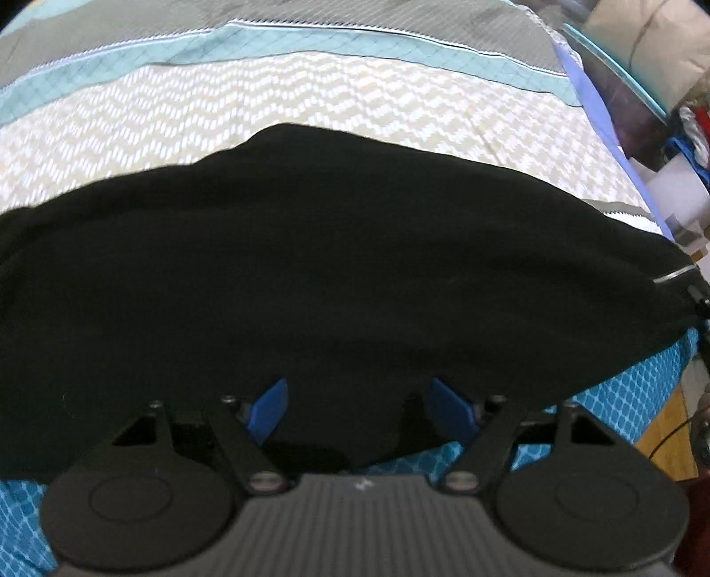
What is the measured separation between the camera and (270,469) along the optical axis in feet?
0.208

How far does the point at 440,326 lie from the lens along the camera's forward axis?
0.600 ft

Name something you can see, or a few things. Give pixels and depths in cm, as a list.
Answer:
- patterned bedspread (275, 98): 26.5 cm
- black pants (311, 275): 18.5 cm

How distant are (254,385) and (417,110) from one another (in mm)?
299

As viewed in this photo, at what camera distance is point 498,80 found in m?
0.402

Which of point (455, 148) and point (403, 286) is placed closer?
point (403, 286)

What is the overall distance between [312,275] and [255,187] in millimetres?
75

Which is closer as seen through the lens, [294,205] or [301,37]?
[294,205]

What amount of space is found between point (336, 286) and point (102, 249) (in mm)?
157

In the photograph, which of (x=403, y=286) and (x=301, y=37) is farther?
(x=301, y=37)

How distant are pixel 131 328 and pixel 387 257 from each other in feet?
0.516

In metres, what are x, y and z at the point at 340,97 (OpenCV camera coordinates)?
(-0.022, -0.203, 0.278)

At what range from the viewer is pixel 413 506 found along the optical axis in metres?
0.052

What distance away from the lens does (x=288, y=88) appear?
0.900 feet

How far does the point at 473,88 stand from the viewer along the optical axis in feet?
1.172

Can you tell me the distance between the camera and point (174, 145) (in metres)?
0.220

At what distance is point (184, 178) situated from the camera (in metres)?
0.188

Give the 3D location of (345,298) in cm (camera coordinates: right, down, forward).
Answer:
(-0.9, -0.4, 18.2)
